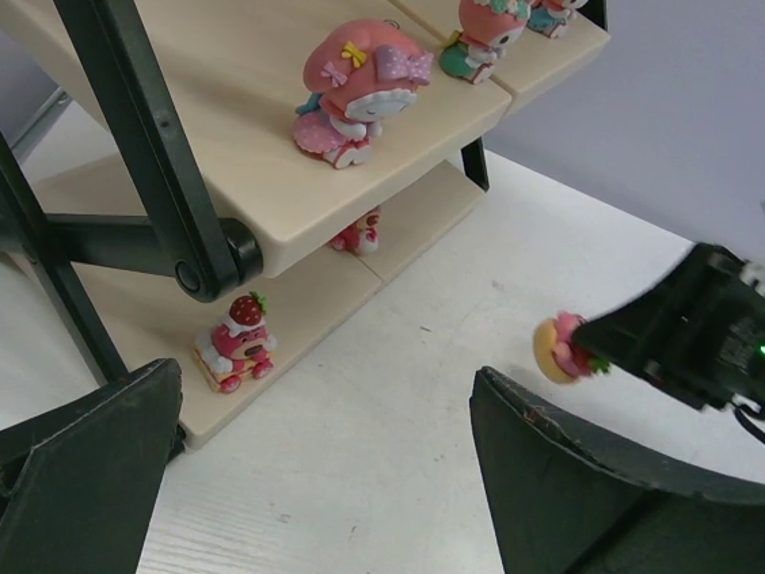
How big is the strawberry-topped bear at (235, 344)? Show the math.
Physical span ≈ 5.3 cm
Endpoints: (200, 363), (266, 329)
Span in pixels = √((266 − 200)² + (363 − 329)²) = 74 px
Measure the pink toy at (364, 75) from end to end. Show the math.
Physical span ≈ 5.7 cm
Endpoints: (305, 149), (400, 31)
Span in pixels = √((400 − 305)² + (149 − 31)²) = 151 px
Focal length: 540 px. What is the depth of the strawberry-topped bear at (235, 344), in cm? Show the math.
Distance = focal length × physical span ÷ span in pixels = 540 × 5.3 ÷ 74 = 38.7 cm
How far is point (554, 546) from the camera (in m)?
0.09
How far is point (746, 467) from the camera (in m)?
0.58
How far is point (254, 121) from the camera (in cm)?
22.5
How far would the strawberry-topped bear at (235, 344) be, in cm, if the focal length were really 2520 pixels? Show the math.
Distance = focal length × physical span ÷ span in pixels = 2520 × 5.3 ÷ 74 = 180.5 cm
